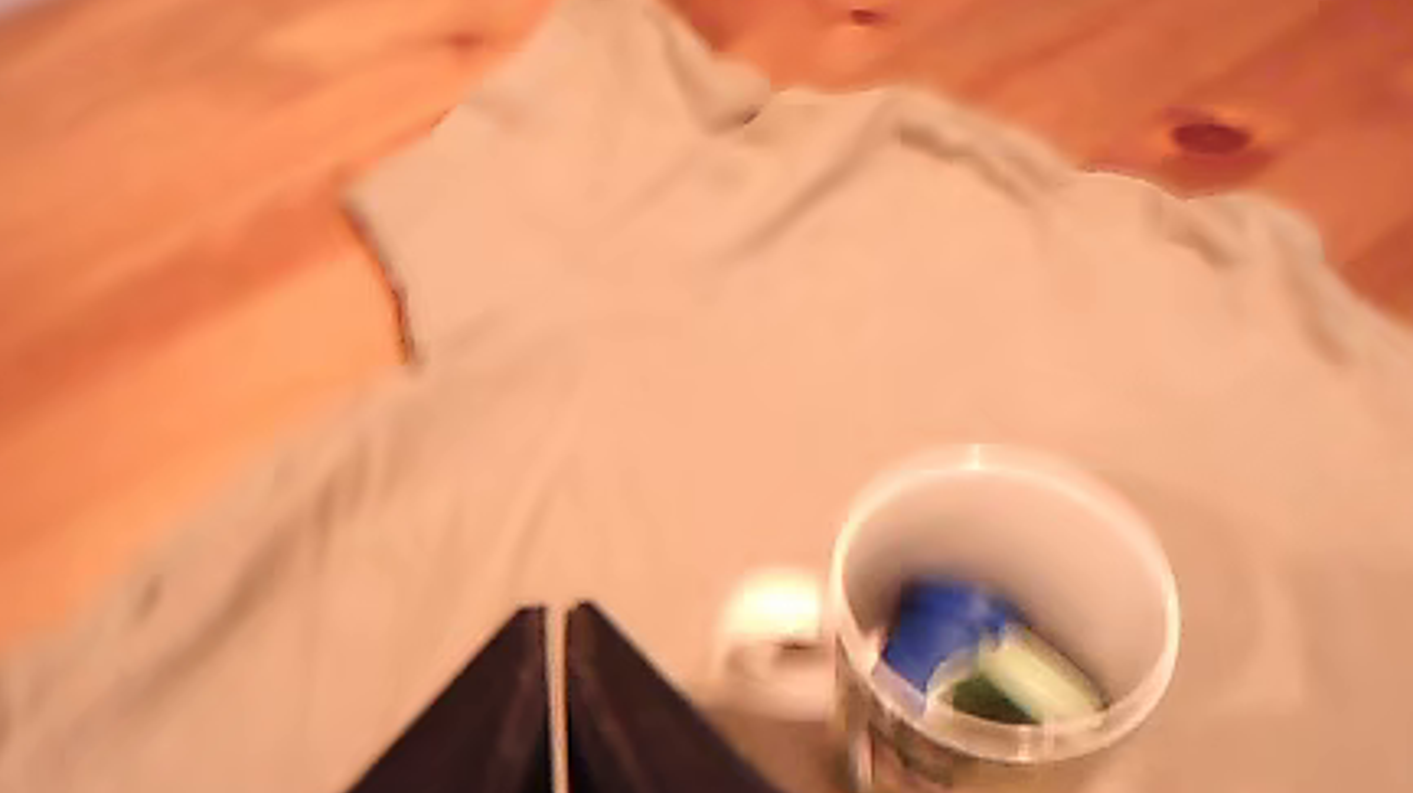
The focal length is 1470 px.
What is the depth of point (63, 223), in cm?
57.8
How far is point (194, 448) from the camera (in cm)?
50.3
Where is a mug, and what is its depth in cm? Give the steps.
Position in the image: (1016, 517)
Edge pixels: (837, 759), (1107, 490)
Size in pixels = sqrt((1107 - 837)**2 + (759 - 490)**2) = 381 px
Actual size ~ 10.1 cm
Depth = focal length * actual size / size in pixels = 1470 * 10.1 / 381 = 39.0 cm
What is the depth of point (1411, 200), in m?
0.538
